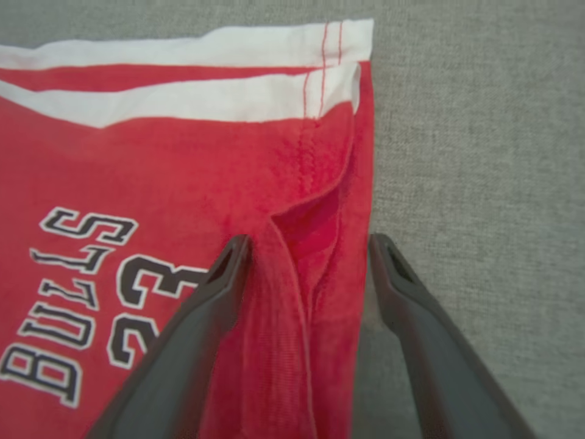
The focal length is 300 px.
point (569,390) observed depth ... 8.1 cm
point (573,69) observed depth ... 10.3 cm
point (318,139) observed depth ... 10.4 cm
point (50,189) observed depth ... 10.9 cm
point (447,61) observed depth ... 11.2 cm
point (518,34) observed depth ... 11.1 cm
